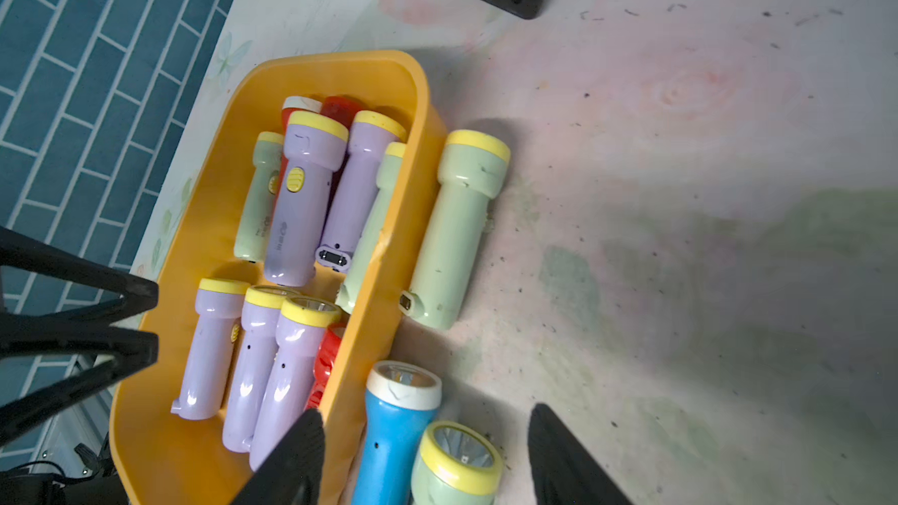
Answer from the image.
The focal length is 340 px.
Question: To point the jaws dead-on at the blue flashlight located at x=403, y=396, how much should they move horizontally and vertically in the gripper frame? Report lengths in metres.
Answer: 0.008 to the left / 0.082 down

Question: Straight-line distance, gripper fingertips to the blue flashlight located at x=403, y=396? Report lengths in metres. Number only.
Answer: 0.109

